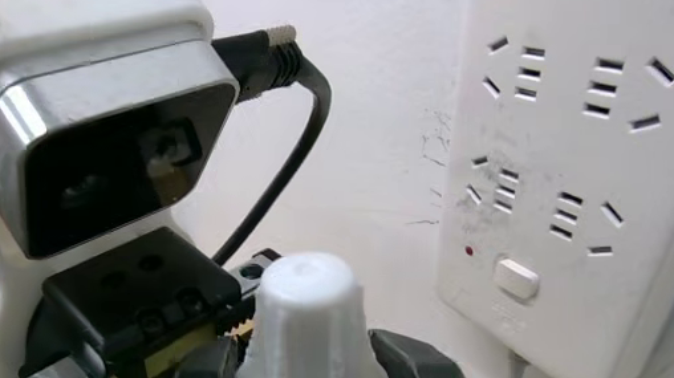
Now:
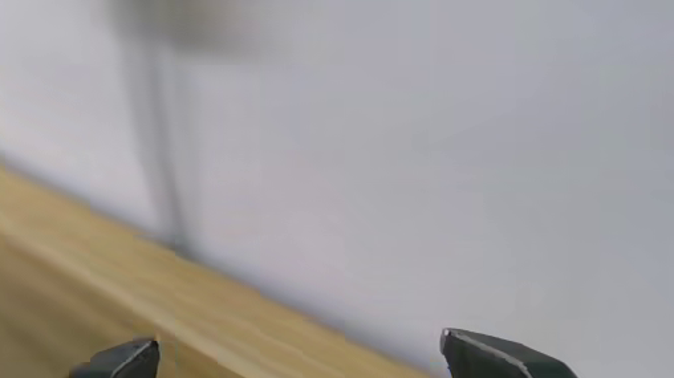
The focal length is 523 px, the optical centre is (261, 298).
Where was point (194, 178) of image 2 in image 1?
out of view
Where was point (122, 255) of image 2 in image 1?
out of view
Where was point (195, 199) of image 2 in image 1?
out of view
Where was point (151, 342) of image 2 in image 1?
on the gripper
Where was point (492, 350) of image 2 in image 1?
on the gripper
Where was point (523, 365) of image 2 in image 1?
on the gripper
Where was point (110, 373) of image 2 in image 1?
on the gripper
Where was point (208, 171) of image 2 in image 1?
out of view
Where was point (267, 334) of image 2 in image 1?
out of view
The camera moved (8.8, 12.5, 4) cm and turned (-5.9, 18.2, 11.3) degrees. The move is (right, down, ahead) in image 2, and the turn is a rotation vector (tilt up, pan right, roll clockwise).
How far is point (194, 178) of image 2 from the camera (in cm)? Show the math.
Same point in image 1: out of view, so can't triangulate
Depth by eye ≈ 35.8 cm
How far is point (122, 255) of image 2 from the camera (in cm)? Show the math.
Same point in image 1: out of view, so can't triangulate
Depth by eye ≈ 35.5 cm
